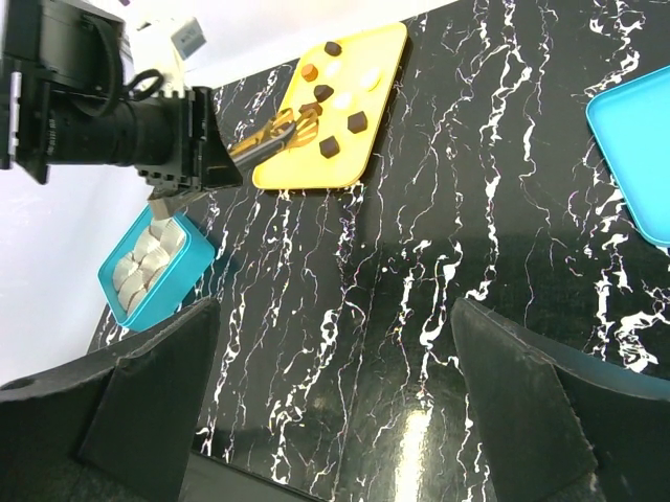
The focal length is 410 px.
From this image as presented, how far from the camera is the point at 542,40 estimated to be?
0.51 meters

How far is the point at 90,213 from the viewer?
840 mm

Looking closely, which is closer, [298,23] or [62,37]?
[62,37]

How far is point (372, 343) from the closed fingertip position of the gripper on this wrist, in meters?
0.33

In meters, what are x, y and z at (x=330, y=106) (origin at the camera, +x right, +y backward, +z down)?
(-0.015, -0.674, -0.246)

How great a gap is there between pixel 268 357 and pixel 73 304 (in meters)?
0.52

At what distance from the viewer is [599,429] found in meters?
0.07

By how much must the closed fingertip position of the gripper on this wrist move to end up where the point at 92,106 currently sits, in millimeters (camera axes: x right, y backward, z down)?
(-188, -162, -134)

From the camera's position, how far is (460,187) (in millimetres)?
487

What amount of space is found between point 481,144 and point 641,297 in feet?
0.79

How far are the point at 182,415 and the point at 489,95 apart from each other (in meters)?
0.53

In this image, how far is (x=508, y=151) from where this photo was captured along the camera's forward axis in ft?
1.55

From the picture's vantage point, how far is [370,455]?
1.362 ft

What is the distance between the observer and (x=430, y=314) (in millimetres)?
443

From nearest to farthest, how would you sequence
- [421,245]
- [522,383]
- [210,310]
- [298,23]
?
1. [522,383]
2. [210,310]
3. [421,245]
4. [298,23]

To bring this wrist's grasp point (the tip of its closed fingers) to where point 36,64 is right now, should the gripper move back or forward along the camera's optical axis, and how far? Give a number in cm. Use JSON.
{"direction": "forward", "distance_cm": 12.8}

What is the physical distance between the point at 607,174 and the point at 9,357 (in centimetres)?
95.7

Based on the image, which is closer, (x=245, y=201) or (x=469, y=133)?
(x=469, y=133)

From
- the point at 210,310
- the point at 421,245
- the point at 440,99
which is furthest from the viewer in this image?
the point at 440,99

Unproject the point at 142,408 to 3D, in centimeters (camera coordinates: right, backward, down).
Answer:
(-4.4, -9.2, 3.5)

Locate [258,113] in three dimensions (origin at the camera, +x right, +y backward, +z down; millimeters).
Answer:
(-157, -789, -274)

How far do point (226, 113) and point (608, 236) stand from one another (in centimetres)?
73.5

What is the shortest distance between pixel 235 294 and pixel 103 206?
449mm

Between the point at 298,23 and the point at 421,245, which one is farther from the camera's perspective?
the point at 298,23

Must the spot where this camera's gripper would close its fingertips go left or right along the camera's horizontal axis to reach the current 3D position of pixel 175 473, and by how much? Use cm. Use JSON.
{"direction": "left", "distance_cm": 4.2}

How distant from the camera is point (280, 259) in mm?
596

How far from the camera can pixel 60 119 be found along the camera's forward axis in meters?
0.30
